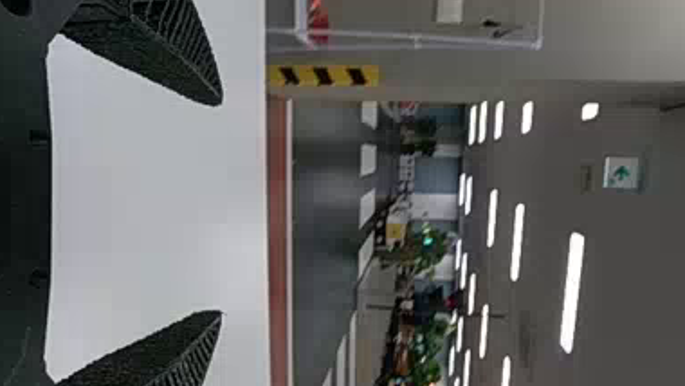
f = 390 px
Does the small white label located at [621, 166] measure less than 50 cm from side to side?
Yes.
